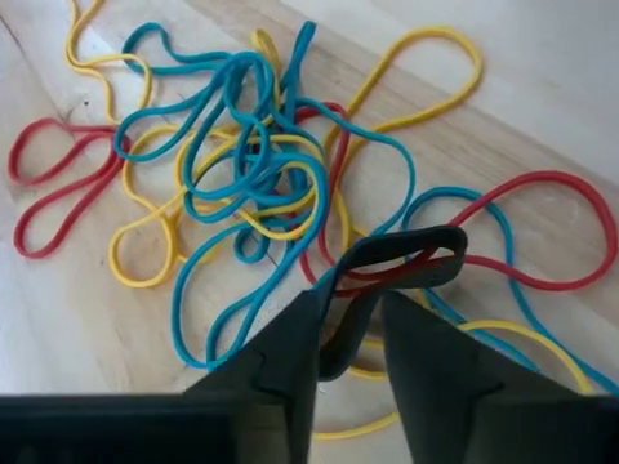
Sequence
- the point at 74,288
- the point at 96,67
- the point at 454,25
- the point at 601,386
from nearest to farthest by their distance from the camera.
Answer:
the point at 601,386
the point at 454,25
the point at 74,288
the point at 96,67

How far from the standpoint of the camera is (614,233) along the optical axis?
11.0 centimetres

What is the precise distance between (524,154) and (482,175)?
0.045 feet

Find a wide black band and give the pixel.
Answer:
(402, 253)

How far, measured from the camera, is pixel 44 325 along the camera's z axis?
0.175m

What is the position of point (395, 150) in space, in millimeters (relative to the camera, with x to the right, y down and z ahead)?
(29, -28, 143)

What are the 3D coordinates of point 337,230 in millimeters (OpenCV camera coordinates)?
(9, -1, 140)

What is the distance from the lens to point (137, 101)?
201 millimetres

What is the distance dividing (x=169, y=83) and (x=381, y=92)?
4.10 inches

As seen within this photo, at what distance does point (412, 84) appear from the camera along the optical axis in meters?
0.150

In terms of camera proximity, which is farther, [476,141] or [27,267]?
[27,267]

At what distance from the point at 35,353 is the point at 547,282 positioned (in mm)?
192

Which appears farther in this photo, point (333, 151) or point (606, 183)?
point (333, 151)

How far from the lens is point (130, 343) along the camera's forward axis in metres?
0.157

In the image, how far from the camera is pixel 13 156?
219 mm

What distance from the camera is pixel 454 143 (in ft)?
0.448

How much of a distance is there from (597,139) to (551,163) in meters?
0.014

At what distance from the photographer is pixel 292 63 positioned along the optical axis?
0.167 meters
